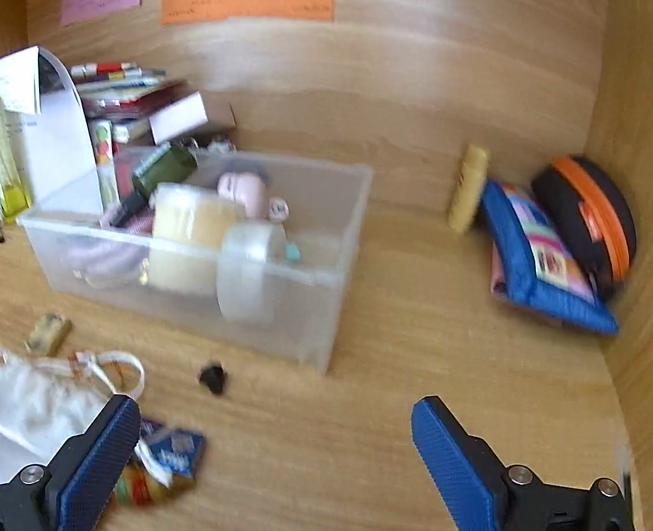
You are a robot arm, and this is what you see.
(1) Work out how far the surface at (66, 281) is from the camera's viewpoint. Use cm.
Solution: Roughly 23.2 centimetres
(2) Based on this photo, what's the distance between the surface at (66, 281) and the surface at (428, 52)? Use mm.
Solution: Roughly 415 millimetres
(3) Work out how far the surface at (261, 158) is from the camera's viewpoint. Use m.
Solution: Roughly 0.305 metres
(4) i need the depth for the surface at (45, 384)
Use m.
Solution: Roughly 0.121 metres
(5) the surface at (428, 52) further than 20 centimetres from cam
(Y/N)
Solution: Y
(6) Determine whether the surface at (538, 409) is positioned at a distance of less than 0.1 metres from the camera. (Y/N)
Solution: N
